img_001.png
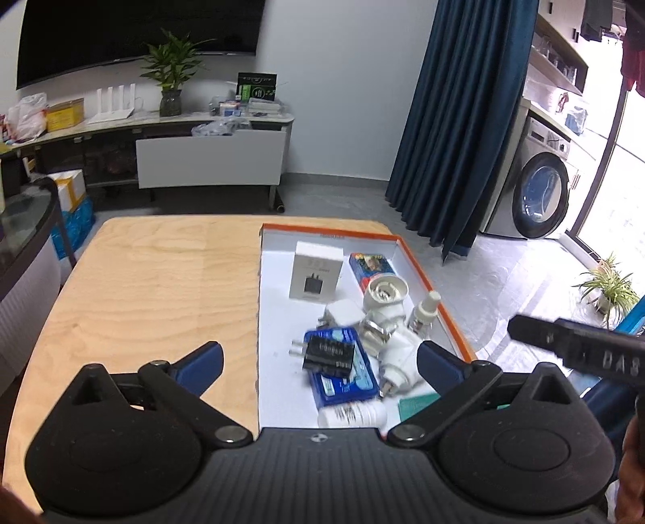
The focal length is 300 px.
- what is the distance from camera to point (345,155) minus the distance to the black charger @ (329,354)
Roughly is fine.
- 123 cm.
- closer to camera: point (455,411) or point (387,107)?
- Point (455,411).
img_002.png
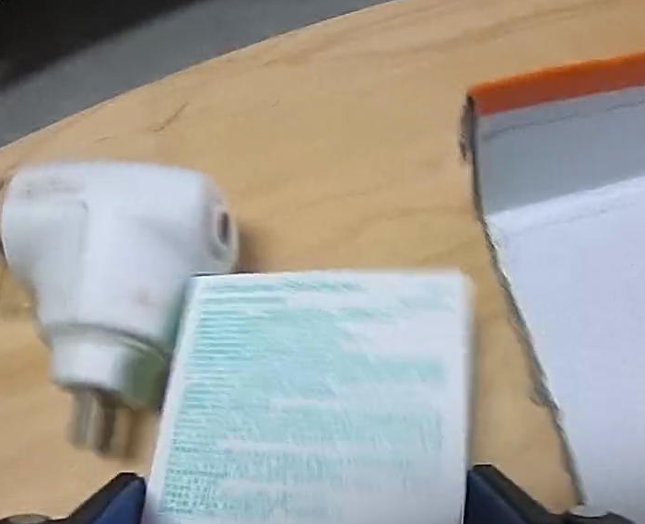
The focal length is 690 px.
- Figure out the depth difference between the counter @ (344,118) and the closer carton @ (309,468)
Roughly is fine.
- 13 cm.
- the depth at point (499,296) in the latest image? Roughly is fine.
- 19 cm.
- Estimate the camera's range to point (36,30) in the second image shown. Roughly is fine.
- 109 cm.
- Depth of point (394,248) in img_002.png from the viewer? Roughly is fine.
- 21 cm.
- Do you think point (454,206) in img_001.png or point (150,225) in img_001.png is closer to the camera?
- Point (150,225) in img_001.png.
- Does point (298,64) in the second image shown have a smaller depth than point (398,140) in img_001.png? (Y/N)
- Y.
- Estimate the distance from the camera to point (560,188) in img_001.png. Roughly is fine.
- 114 cm.
